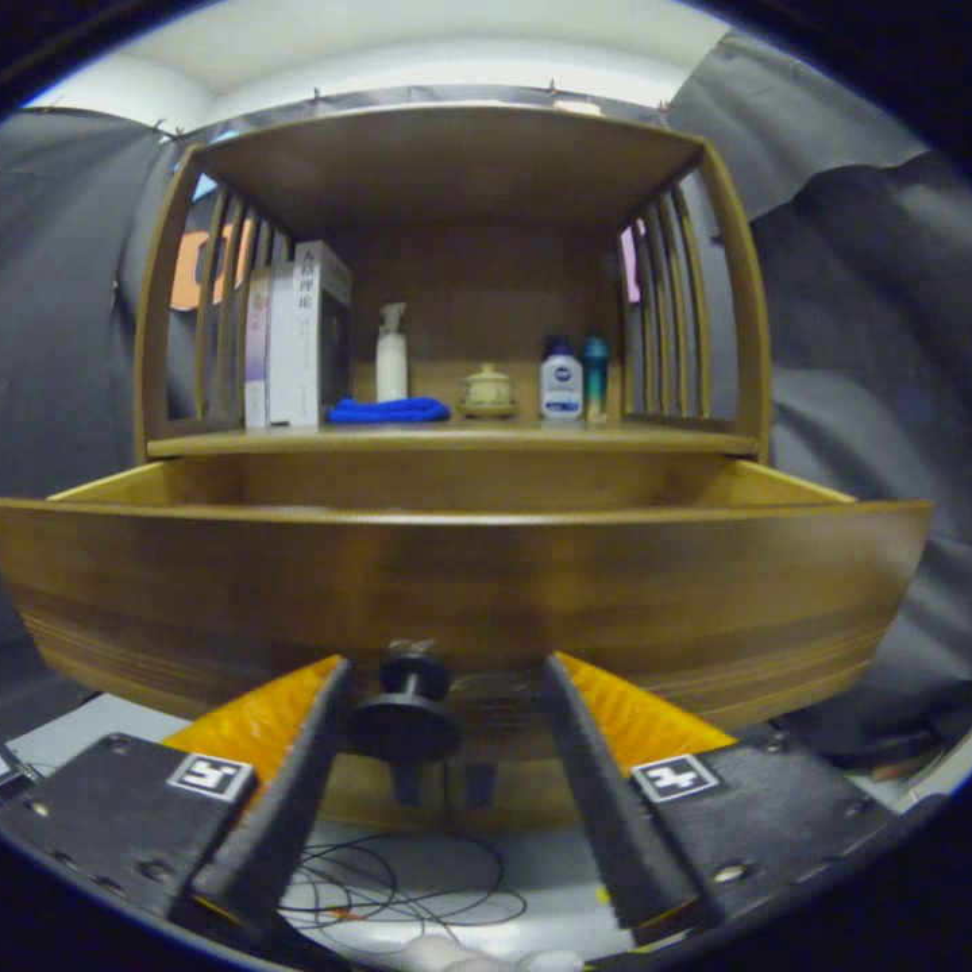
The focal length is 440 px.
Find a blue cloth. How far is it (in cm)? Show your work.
Location: (411, 409)
Edges: (331, 411), (448, 409)
Span in pixels = √((448 − 331)² + (411 − 409)²) = 117 px
Physical span ≈ 14.5 cm
Distance = focal length × physical span ÷ span in pixels = 440 × 14.5 ÷ 117 = 54.5 cm
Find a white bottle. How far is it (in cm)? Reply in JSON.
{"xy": [393, 346], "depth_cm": 59.6}
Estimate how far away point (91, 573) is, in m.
0.148
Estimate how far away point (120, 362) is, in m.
0.865
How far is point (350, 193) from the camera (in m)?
0.448
